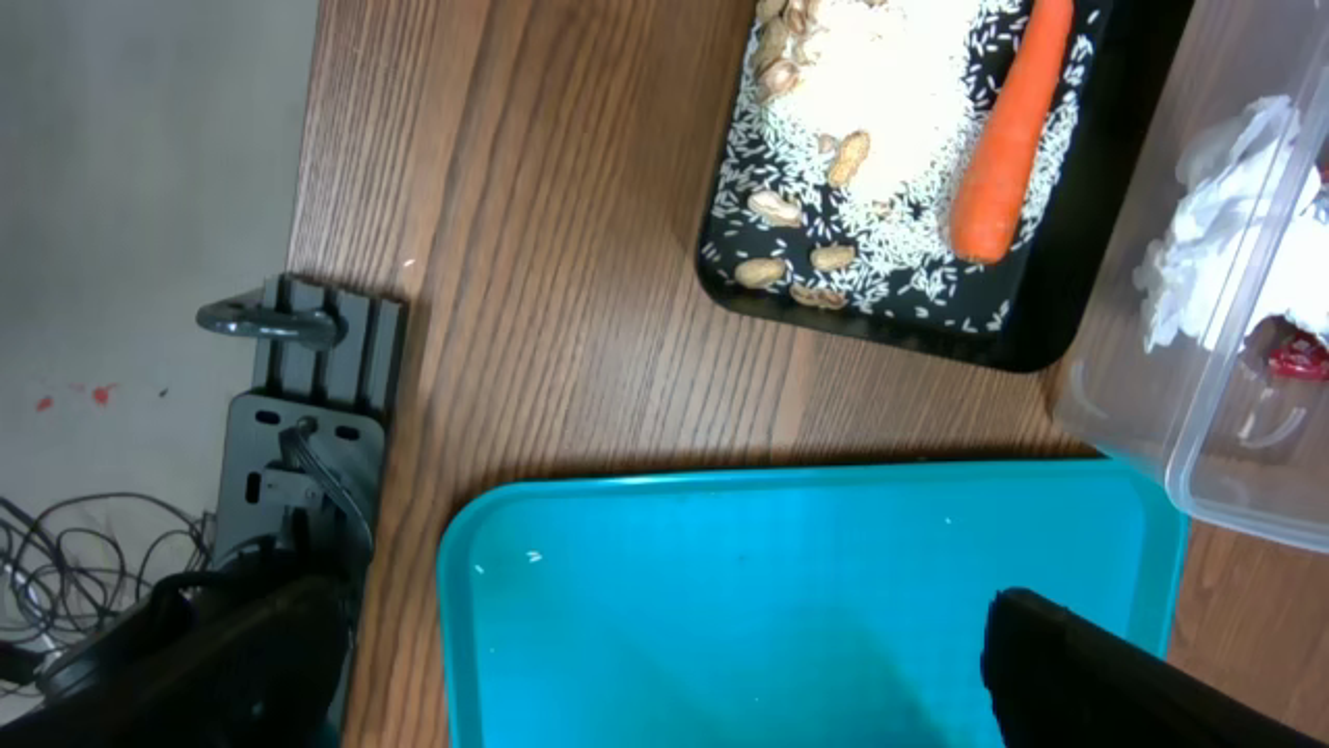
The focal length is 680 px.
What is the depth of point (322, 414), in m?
0.306
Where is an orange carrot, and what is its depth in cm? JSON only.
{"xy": [989, 200], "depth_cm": 31.0}
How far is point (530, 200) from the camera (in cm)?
31.9
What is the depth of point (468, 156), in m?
0.311
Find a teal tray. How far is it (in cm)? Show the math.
Location: (713, 609)
Edge pixels: (444, 615), (1174, 600)
Apparent span = sqrt((1174 - 444)**2 + (615 - 600)**2) = 730 px
Physical span ~ 41.5 cm
Depth = focal length * physical span / apparent span = 680 * 41.5 / 730 = 38.7 cm
